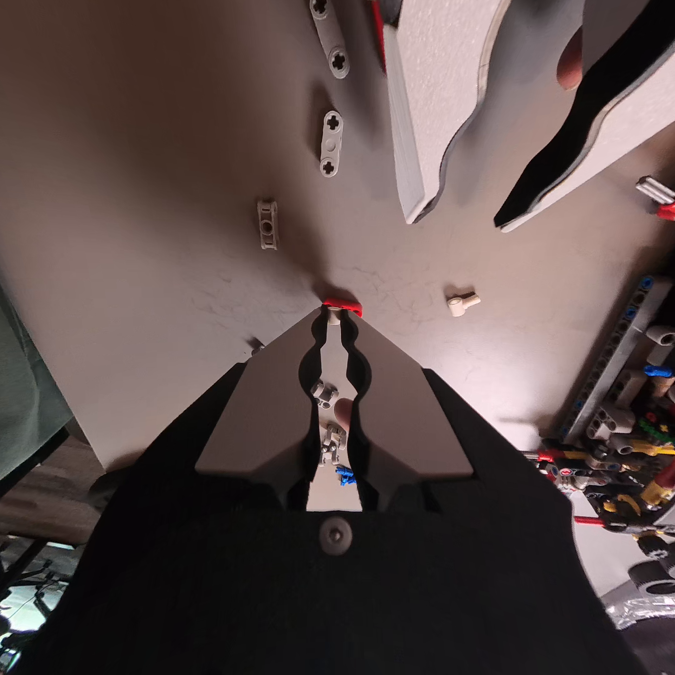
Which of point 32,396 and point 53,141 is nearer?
point 53,141

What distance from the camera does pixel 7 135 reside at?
137 mm

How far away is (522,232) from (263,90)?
0.132 meters

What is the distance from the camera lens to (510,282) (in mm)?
150

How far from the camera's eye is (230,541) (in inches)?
1.91

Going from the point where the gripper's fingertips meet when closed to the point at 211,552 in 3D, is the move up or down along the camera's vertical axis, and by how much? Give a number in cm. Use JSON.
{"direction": "down", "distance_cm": 5.0}

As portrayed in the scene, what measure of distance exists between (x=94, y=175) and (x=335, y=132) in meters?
0.124

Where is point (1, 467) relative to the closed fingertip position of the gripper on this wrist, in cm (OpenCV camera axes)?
(-23.9, 10.7, 4.9)

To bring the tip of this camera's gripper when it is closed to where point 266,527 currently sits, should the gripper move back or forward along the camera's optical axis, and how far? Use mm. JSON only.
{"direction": "back", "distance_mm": 102}

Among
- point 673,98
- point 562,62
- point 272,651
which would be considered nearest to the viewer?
point 272,651

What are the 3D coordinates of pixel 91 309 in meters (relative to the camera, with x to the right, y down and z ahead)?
(-0.162, -0.018, 0.187)

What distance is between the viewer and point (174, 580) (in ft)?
0.145

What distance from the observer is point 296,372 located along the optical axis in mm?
91

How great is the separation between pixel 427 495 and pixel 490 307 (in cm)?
12.9

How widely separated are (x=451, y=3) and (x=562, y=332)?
0.164 m

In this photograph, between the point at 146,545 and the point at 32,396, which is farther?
the point at 32,396

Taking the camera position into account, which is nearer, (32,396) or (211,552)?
(211,552)

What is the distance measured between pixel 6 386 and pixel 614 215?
0.362 m

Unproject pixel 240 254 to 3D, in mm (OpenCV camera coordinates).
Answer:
(-53, -46, 156)

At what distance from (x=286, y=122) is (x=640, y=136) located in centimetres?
11.9

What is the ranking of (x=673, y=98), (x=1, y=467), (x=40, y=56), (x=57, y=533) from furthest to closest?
(x=57, y=533)
(x=1, y=467)
(x=40, y=56)
(x=673, y=98)

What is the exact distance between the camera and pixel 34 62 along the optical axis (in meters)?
0.120

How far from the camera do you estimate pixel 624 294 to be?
5.78 inches

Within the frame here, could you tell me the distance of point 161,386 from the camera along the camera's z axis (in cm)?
21.9

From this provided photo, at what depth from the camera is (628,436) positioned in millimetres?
170

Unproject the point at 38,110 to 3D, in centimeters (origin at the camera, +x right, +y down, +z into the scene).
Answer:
(-13.7, -10.4, 13.0)

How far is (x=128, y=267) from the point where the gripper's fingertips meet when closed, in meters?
0.128
